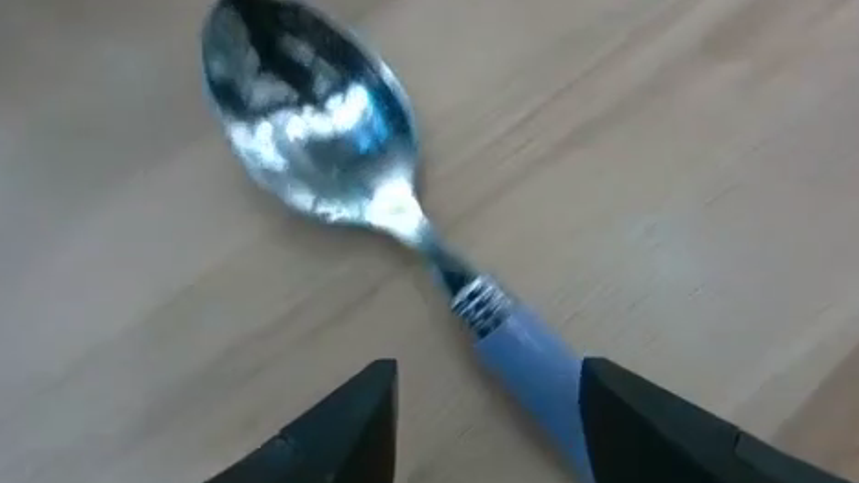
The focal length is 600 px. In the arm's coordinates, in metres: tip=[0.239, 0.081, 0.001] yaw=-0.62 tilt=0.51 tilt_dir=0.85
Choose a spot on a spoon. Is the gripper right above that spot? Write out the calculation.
Spoon: pixel (309, 96)
Going straight down, the gripper lands at: (486, 387)
Offset right in the picture ≈ -0.036 m
Offset up in the picture ≈ 0.058 m
Picture right, in the arm's axes = (cos(yaw), sin(yaw)) = (cos(-0.62), sin(-0.62)) = (0.814, -0.581)
Picture up, in the arm's axes = (-sin(yaw), cos(yaw)) = (0.581, 0.814)
Move = offset right × picture right + offset up × picture up = -0.036 × (0.814, -0.581) + 0.058 × (0.581, 0.814) = (0.004, 0.068) m
Target = tip + move = (0.239, 0.081) + (0.004, 0.068) = (0.243, 0.149) m
Length of the move = √(0.004² + 0.068²) = 0.068 m
Lined up (within 0.02 m)? 0.068 ≥ 0.02, so no
